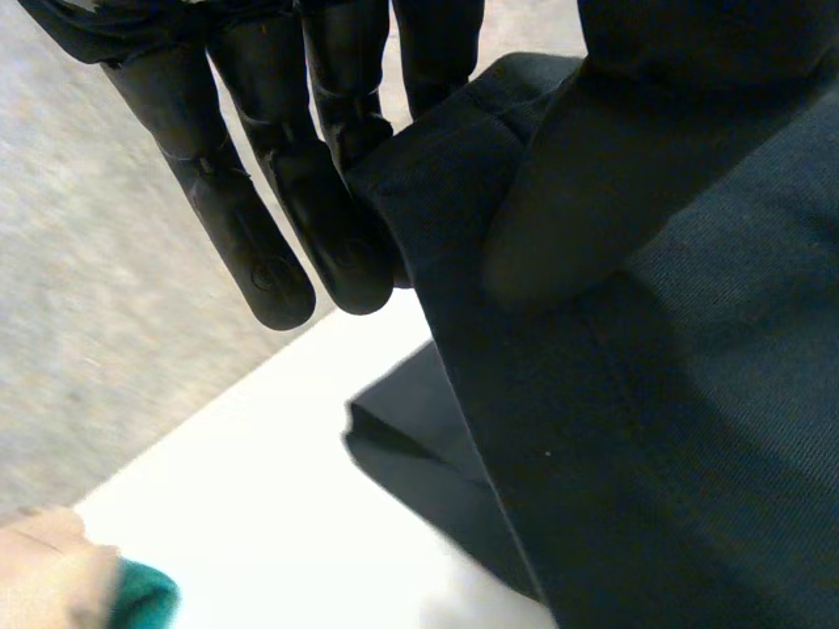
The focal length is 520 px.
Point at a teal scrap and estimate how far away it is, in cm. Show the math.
Position in the image: (138, 598)
Opposite edges: (117, 593), (177, 605)
Span in the image = sqrt((177 - 117)^2 + (605 - 593)^2) = 61 px
True span ≈ 3.5 cm
Distance from the camera = focal length * true span / span in the image = 520 * 3.5 / 61 = 29.8 cm
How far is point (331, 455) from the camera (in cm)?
36.6
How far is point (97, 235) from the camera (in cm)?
55.0
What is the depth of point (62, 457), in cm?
55.4
